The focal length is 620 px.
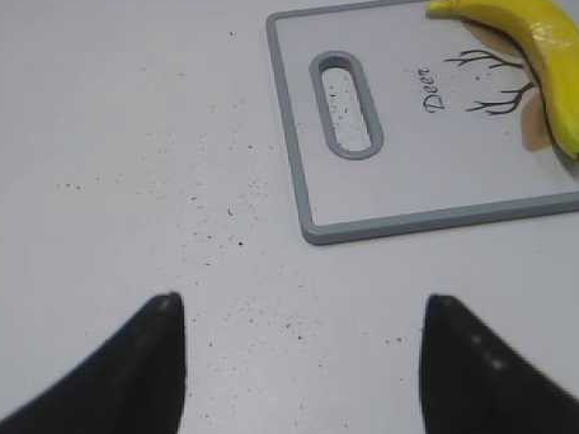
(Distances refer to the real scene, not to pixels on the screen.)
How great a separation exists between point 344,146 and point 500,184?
10.3 cm

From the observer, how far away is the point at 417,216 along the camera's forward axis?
38.1cm

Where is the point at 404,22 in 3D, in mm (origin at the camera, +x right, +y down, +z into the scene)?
(91, -155, 486)

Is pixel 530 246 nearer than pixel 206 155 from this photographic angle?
Yes

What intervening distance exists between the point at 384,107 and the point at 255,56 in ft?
0.370

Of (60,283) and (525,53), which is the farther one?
(525,53)

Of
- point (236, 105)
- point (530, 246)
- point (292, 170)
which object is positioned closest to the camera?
point (530, 246)

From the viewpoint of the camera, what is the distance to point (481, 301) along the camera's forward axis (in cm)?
35.5

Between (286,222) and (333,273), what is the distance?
46 millimetres

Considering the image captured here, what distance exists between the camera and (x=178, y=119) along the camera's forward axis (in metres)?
0.444

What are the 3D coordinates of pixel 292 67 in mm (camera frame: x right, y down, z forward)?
(2, -113, 464)

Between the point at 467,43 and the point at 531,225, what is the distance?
0.162m

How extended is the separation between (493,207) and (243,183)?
15.8 centimetres

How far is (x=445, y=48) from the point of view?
1.528 feet

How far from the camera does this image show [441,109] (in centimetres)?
43.0

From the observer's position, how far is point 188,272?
0.374m

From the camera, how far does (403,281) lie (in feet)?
1.195

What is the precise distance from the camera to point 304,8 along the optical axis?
0.507 meters

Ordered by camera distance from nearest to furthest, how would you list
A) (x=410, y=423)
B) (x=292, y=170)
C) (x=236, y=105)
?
(x=410, y=423)
(x=292, y=170)
(x=236, y=105)

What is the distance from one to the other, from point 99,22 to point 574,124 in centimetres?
37.1

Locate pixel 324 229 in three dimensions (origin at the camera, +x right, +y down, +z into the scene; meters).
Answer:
(0.021, 0.007, 0.380)

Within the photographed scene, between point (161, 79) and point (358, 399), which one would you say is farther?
point (161, 79)

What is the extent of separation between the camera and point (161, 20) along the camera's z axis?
50.7 centimetres
